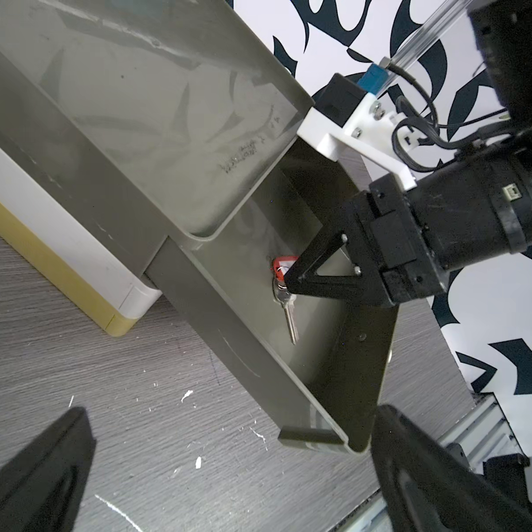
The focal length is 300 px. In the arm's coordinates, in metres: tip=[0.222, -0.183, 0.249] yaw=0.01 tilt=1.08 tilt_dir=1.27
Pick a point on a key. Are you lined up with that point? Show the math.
Key: at (287, 306)
Spot straight below the gripper: (101, 437)
Error right in the image ≈ 0.107 m
Error up in the image ≈ 0.087 m
Image right, in the arm's axes = (cos(yaw), sin(yaw)) = (cos(0.01), sin(0.01)) = (1.000, 0.010)
Image up, in the arm's axes = (-sin(yaw), cos(yaw)) = (-0.010, 1.000)
Move = error right · image right + error up · image up = 0.107 · (1.000, 0.010) + 0.087 · (-0.010, 1.000) = (0.106, 0.088) m
Goal = tip + move = (0.222, -0.183) + (0.106, 0.088) = (0.328, -0.095) m
Length of the move = √(0.106² + 0.088²) = 0.138 m
Lined up (within 0.02 m)? 0.138 ≥ 0.02, so no
